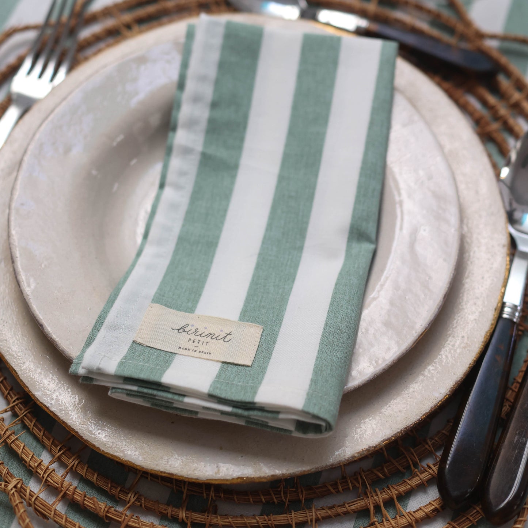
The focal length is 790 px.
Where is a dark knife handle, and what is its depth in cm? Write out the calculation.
Position in the image: (477, 422)
Edge pixels: (450, 507), (509, 319)
Size in the image = √((509 - 450)² + (507 - 319)²) = 197 px
True size ≈ 9.3 cm
Depth = focal length · true size / size in the image = 790 · 9.3 / 197 = 37.3 cm
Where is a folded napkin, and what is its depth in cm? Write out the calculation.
Position in the image: (254, 232)
Edge pixels: (200, 415), (311, 35)
Size in the image = √((311 - 200)² + (415 - 35)²) = 396 px
True size ≈ 19.8 cm
Depth = focal length · true size / size in the image = 790 · 19.8 / 396 = 39.5 cm
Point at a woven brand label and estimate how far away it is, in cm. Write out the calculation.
Position in the image: (199, 335)
Edge pixels: (140, 325), (258, 345)
Size in the image = √((258 - 140)² + (345 - 325)²) = 120 px
True size ≈ 5.6 cm
Depth = focal length · true size / size in the image = 790 · 5.6 / 120 = 36.9 cm
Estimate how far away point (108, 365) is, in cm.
35.5
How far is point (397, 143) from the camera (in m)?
0.42
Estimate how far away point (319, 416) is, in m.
0.34
